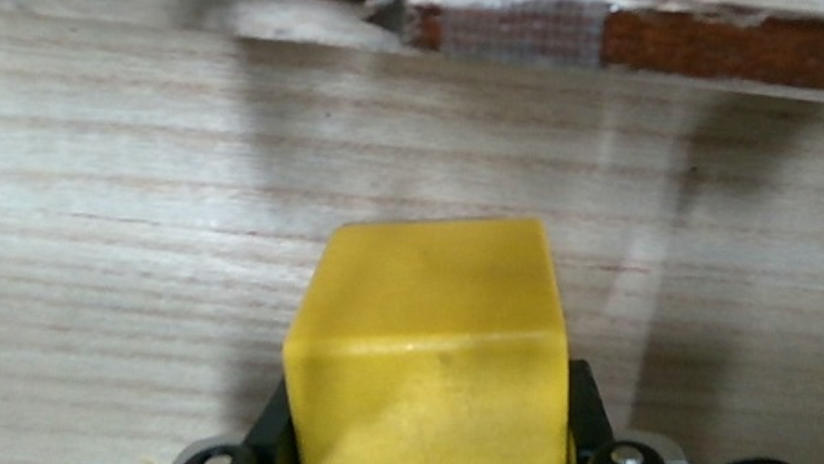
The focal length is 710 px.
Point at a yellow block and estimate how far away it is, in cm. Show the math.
Pixel: (428, 341)
Edges: (289, 393), (567, 383)
Span in the image = sqrt((567 - 289)^2 + (393 - 383)^2) = 278 px
Actual span ≈ 4.9 cm
Depth = focal length * actual span / span in the image = 710 * 4.9 / 278 = 12.5 cm
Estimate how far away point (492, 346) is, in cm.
12.2
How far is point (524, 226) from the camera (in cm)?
16.0
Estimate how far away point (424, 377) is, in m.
0.123
